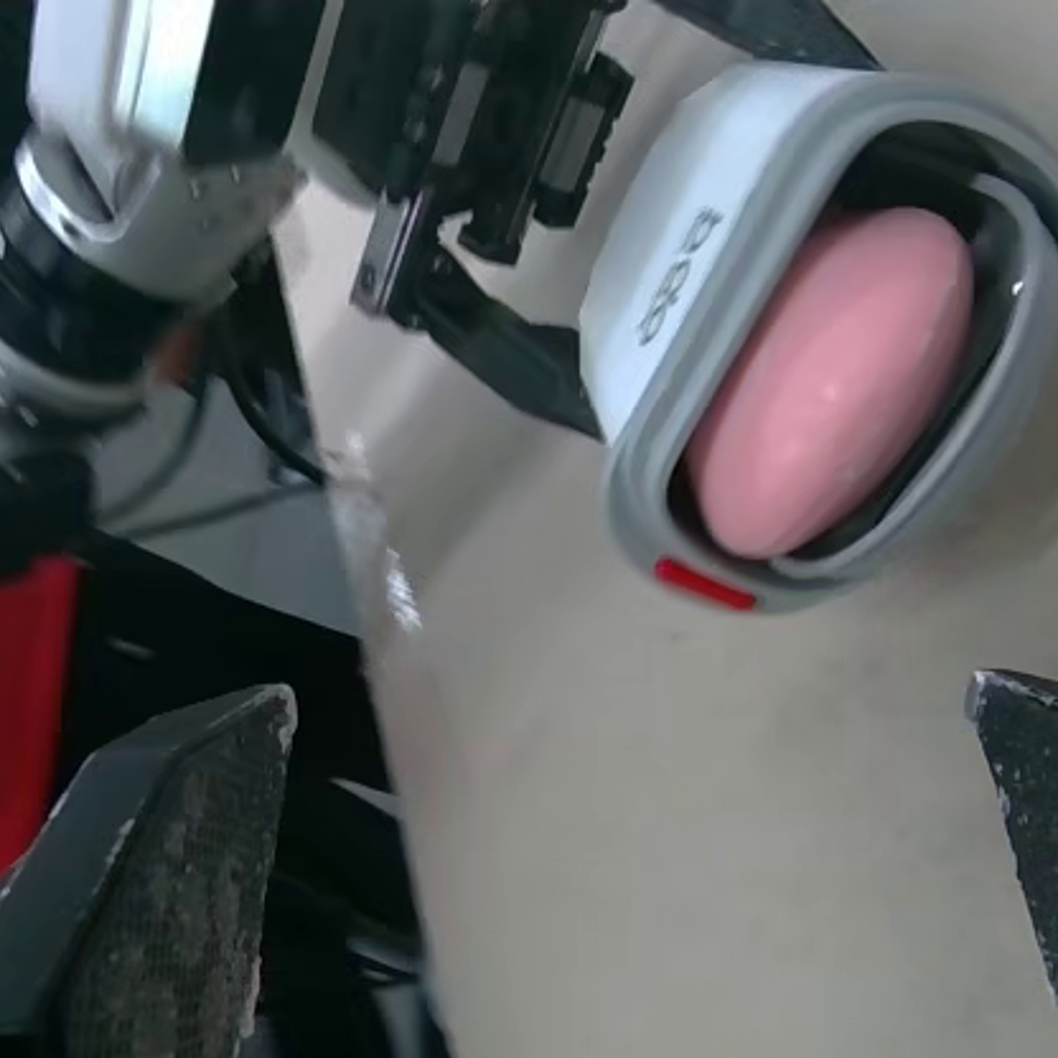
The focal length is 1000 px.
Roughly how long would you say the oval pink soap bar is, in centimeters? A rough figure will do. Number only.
5
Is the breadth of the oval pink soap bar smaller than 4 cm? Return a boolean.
true
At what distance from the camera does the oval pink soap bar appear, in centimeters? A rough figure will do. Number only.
12
